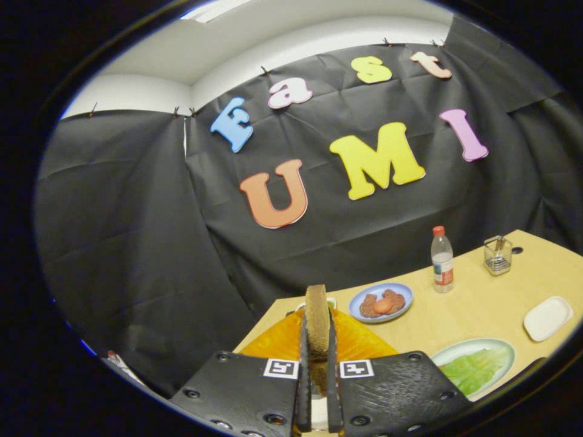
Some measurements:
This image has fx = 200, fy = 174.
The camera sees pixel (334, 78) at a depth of 73cm.
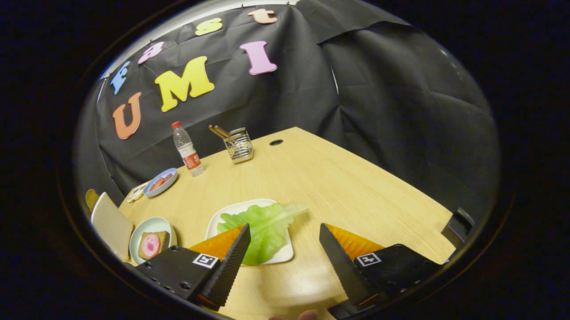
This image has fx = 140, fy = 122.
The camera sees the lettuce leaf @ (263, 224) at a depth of 18cm.
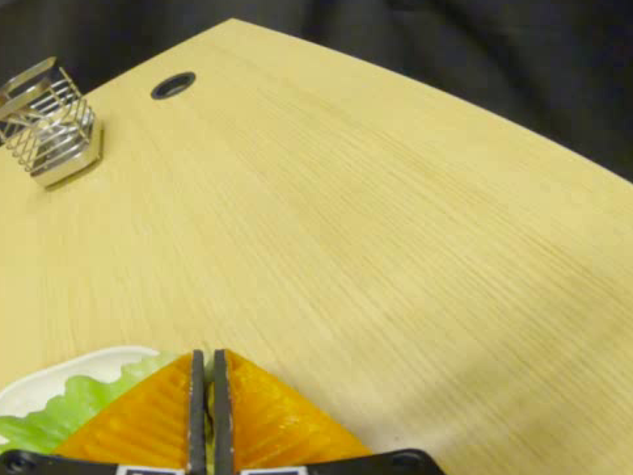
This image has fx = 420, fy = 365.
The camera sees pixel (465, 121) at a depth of 26cm.
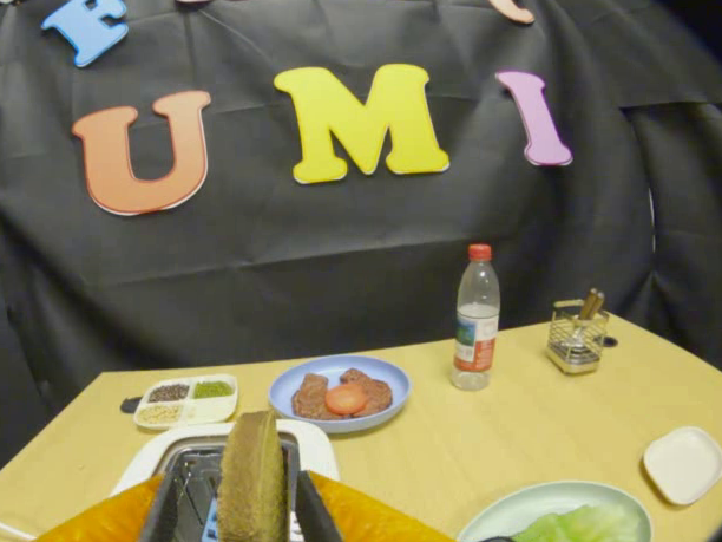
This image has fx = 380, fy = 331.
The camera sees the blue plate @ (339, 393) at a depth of 51cm.
